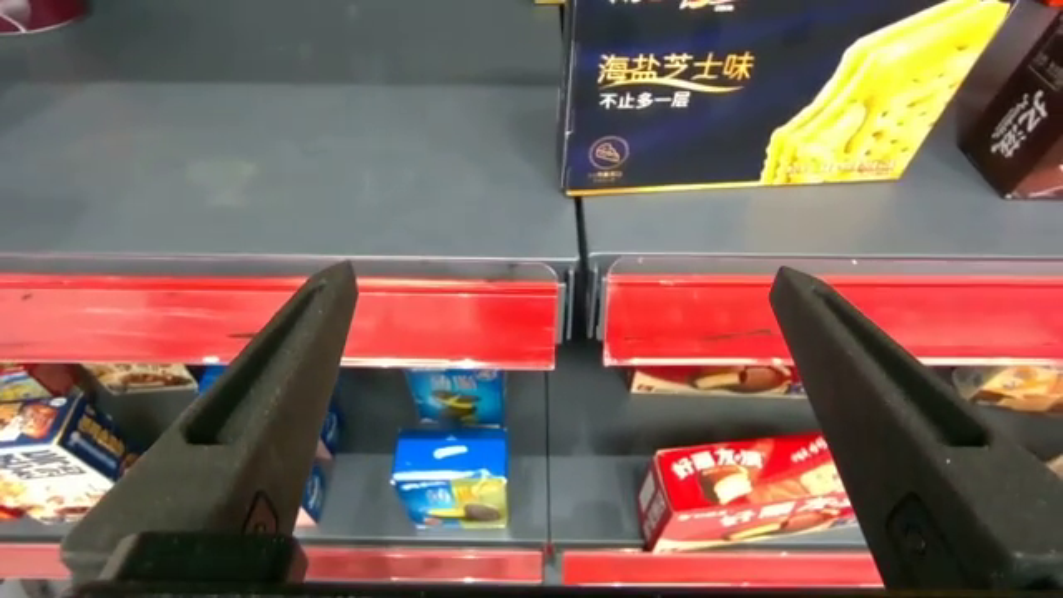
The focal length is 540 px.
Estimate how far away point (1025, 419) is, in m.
0.607
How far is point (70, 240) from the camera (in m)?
0.234
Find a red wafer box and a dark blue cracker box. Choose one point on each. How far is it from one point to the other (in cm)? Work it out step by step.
Red wafer box: at (743, 490), depth: about 45.4 cm
Dark blue cracker box: at (449, 472), depth: about 45.5 cm
Difference across the image: about 24.7 cm
Depth difference = 45.5 - 45.4 = 0.1 cm
Distance = sqrt(difference across the image^2 + depth difference^2) = sqrt(24.7^2 + 0.1^2) = 24.7 cm
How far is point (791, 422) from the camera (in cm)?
60.4
